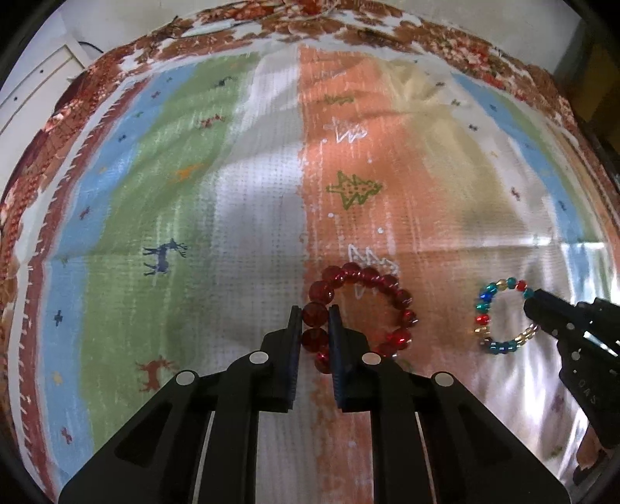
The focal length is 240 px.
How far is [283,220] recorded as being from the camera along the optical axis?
0.163m

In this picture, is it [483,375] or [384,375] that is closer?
[384,375]

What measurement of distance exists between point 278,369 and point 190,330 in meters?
0.087

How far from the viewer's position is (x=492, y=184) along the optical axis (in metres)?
0.190

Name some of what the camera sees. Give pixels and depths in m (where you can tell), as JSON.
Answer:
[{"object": "red bead bracelet", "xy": [371, 277]}, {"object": "striped cloth", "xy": [252, 193], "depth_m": 0.169}, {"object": "multicoloured bracelet", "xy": [484, 310]}]

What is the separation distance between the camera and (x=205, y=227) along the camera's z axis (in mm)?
155

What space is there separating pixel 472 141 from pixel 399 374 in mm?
288

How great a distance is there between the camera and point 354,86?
0.808 feet

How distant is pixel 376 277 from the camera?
0.145 meters

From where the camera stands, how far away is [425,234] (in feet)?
0.538

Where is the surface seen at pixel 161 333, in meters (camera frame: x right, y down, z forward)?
(-0.098, 0.049, 0.123)

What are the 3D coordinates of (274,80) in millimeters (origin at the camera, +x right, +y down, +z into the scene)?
(-52, -227, 244)

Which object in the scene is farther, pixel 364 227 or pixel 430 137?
pixel 430 137

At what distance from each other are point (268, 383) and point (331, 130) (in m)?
0.211

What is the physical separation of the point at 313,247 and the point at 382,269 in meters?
0.048

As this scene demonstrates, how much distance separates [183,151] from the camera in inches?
7.44

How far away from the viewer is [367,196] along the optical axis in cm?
17.5

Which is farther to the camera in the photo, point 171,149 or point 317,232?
point 171,149
